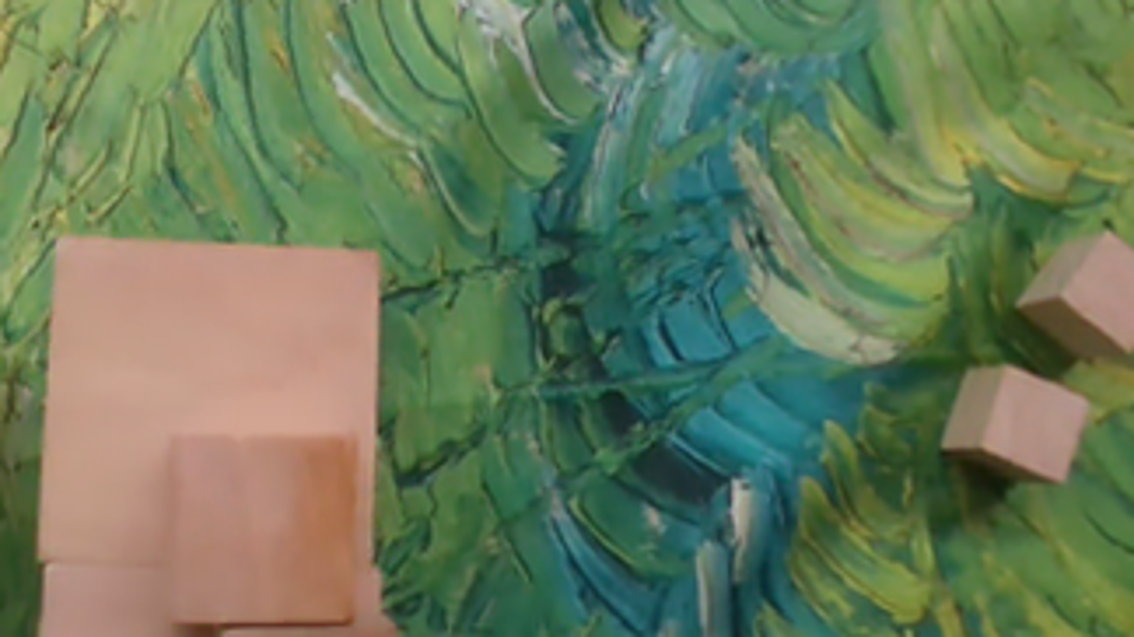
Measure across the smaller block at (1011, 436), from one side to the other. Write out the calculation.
True span ≈ 2.3 cm
Endpoints: (998, 471), (1035, 377)
Span in the image = √((1035 − 998)² + (471 − 377)²) = 101 px
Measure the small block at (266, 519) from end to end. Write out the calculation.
True span ≈ 3.0 cm
Endpoints: (266, 439), (266, 624)
Span in the image = 624 − 439 = 185 px
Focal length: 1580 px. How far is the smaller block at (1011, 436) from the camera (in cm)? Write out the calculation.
Depth = focal length × true span / span in the image = 1580 × 2.3 / 101 = 36.0 cm
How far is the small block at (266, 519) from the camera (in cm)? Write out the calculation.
Depth = focal length × true span / span in the image = 1580 × 3.0 / 185 = 25.6 cm
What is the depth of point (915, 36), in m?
0.38
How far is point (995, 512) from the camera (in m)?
0.36
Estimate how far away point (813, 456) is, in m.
0.36
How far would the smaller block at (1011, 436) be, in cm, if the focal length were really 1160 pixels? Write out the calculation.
Depth = focal length × true span / span in the image = 1160 × 2.3 / 101 = 26.4 cm
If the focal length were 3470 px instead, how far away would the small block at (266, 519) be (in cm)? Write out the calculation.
Depth = focal length × true span / span in the image = 3470 × 3.0 / 185 = 56.3 cm
